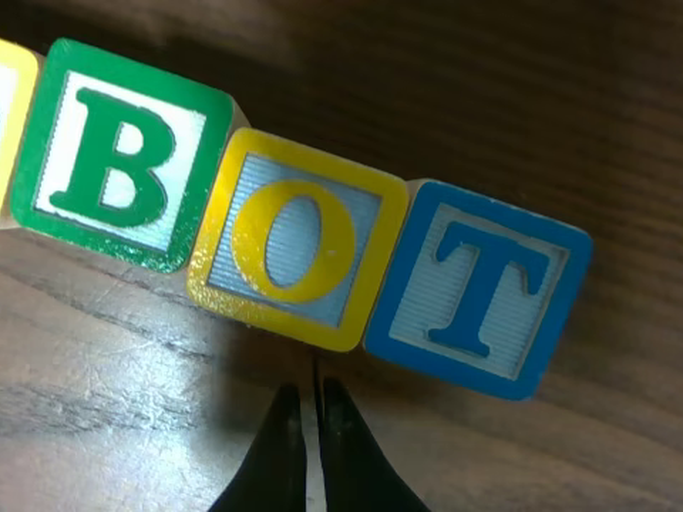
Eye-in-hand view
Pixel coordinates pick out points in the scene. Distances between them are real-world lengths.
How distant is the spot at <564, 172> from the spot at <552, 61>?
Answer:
Around 2.4 centimetres, point to point.
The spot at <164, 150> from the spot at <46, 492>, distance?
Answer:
My estimate is 9.3 centimetres.
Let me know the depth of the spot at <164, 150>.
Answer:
Somewhere near 6.9 centimetres.
